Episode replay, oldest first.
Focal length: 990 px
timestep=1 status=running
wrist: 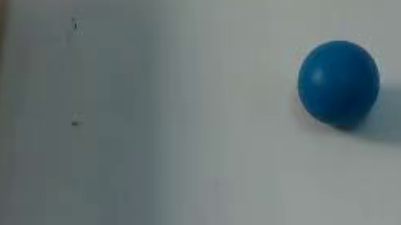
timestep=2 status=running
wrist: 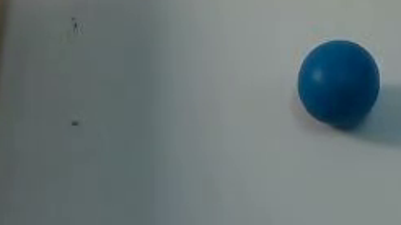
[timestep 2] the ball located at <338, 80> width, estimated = 4.1 cm.
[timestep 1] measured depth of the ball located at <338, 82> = 47.5 cm.
